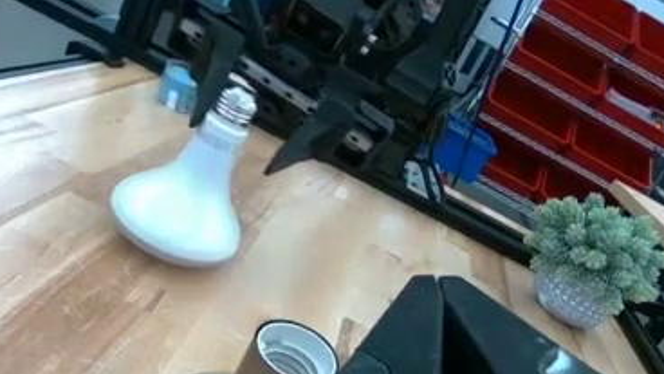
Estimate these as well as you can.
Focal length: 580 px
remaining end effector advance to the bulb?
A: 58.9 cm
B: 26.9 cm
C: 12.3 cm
B
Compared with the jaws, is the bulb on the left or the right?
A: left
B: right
A
